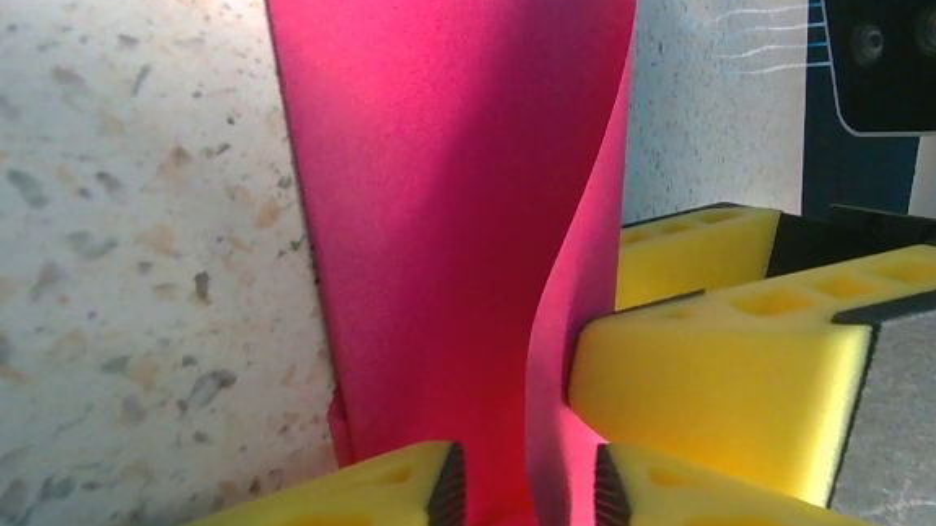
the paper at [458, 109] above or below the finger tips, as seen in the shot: above
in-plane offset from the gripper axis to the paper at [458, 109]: left: 0.5 inches / up: 1.7 inches
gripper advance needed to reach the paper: 1.6 inches
